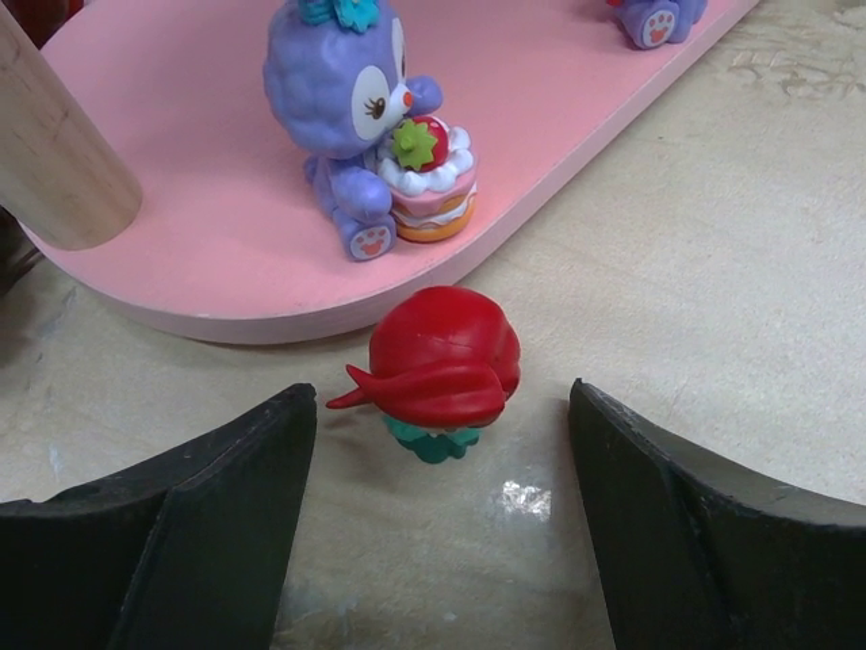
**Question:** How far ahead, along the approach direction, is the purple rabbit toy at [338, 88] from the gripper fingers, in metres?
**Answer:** 0.020 metres.

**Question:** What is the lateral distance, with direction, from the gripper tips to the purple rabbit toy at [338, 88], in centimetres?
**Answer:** 1.9 centimetres left.

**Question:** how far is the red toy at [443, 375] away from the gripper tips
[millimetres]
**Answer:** 46 millimetres.

